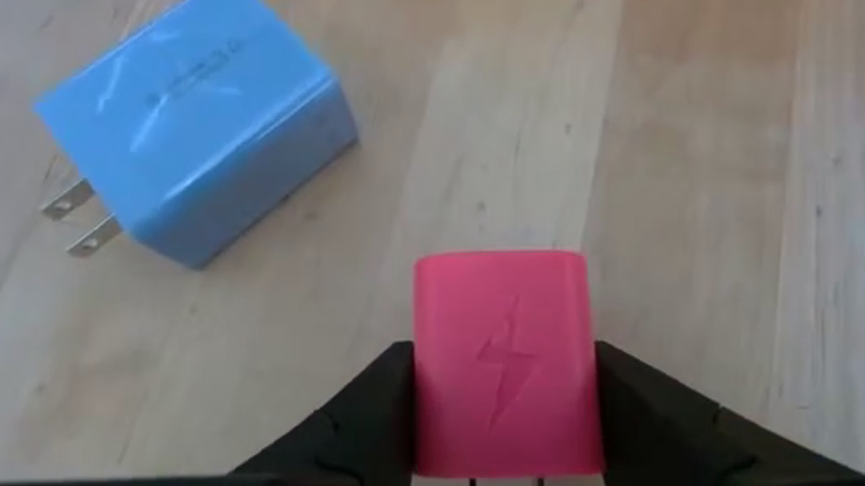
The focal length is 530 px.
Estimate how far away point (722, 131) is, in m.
0.137
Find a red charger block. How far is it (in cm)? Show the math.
Position in the image: (506, 406)
Edges: (509, 251), (509, 477)
Size in pixels = 477 - 251 = 226 px
Real size ≈ 3.9 cm
Depth = focal length * real size / size in pixels = 530 * 3.9 / 226 = 9.1 cm
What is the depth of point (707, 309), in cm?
12.6
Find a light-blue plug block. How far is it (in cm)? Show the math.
Position in the image: (203, 118)
Edges: (101, 197), (301, 42)
Size in pixels = sqrt((301 - 101)^2 + (197 - 42)^2) = 253 px
Real size ≈ 5.4 cm
Depth = focal length * real size / size in pixels = 530 * 5.4 / 253 = 11.3 cm
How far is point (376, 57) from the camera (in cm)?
14.7
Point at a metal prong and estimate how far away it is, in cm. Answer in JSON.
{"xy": [90, 243], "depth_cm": 13.4}
